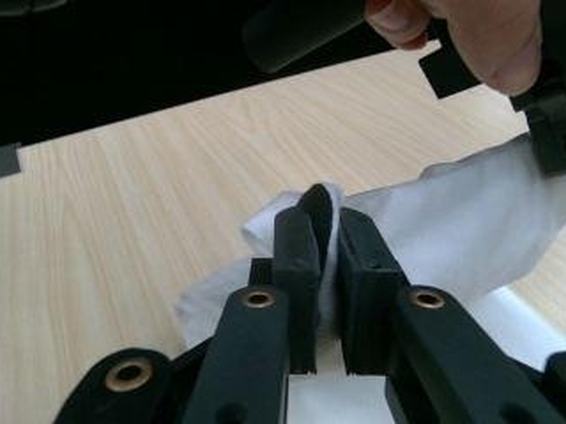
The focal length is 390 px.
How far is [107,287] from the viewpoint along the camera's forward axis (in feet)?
0.80

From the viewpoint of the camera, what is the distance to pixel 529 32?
0.09 metres

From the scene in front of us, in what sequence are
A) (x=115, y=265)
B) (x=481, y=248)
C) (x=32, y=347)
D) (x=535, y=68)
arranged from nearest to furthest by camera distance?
(x=535, y=68) < (x=481, y=248) < (x=32, y=347) < (x=115, y=265)

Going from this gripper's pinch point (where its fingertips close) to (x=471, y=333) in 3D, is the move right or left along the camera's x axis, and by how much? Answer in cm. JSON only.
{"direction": "right", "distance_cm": 2.1}

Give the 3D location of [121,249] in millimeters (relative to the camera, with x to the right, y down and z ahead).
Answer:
(-112, 26, 265)

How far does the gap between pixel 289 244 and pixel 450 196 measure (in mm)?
92

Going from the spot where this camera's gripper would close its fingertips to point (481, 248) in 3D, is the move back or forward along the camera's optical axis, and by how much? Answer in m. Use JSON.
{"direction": "forward", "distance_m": 0.027}

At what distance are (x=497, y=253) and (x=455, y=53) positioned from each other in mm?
74

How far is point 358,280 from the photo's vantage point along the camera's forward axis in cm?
7.6

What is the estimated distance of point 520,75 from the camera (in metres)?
0.10

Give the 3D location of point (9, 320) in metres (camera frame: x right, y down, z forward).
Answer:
(-0.163, 0.065, 0.227)

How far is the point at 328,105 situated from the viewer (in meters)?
0.40

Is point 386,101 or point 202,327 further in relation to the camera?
point 386,101

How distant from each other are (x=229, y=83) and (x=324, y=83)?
3.301ft

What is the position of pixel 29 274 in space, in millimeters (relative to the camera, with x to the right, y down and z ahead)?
(-166, 41, 250)

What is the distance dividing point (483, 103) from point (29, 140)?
124.0 centimetres

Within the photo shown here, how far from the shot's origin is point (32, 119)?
1.12m

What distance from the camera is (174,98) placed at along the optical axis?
1299 millimetres

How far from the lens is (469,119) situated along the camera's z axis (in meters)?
0.38

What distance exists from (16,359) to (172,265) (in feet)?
0.32

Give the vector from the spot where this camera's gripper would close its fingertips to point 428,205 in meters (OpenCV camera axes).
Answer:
(0.048, -0.009, 0.036)

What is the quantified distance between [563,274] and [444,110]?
0.20 m

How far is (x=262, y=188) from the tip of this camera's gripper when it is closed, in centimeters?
20.1

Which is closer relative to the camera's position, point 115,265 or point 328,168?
point 115,265

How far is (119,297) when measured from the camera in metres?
0.24

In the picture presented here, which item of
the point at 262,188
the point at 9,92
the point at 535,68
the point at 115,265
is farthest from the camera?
the point at 9,92

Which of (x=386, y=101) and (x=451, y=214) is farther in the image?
(x=386, y=101)
